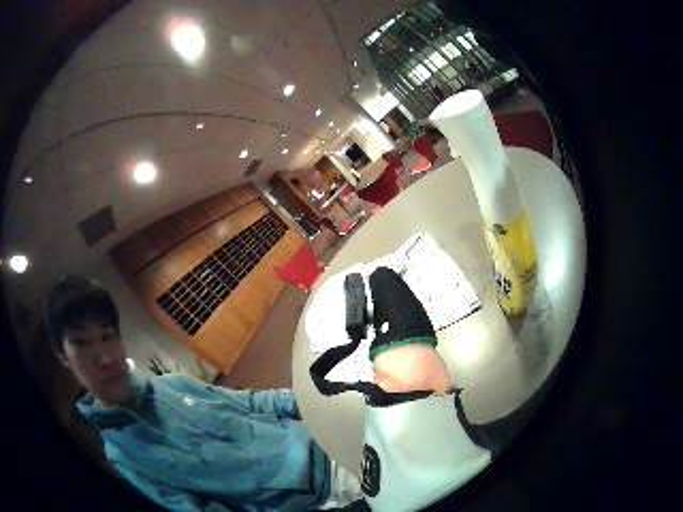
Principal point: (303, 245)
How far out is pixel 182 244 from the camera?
289.2 centimetres

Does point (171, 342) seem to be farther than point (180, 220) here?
No

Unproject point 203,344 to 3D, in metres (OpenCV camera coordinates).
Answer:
(-1.701, 1.720, 2.286)

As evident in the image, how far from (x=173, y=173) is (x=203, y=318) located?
261.7 centimetres

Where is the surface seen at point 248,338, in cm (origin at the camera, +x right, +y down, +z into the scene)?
(-104.5, 180.3, 282.6)

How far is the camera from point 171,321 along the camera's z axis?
215.9cm

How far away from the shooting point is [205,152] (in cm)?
247.7

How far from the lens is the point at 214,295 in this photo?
9.450 ft

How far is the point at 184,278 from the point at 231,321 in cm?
120.5

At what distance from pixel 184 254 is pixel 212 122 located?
2.461 m

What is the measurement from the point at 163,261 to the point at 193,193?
1.599 meters

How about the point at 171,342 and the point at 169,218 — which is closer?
the point at 171,342

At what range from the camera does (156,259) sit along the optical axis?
2.424 m

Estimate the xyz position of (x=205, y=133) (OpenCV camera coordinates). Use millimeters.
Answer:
(-1571, -1814, 2100)

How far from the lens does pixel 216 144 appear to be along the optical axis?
8.234ft

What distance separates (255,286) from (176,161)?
2.874m

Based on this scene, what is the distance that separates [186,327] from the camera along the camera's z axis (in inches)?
89.40

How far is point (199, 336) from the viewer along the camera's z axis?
2.313 m

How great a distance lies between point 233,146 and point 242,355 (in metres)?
4.074

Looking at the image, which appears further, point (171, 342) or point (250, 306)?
point (250, 306)

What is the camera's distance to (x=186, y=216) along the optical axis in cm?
318.6
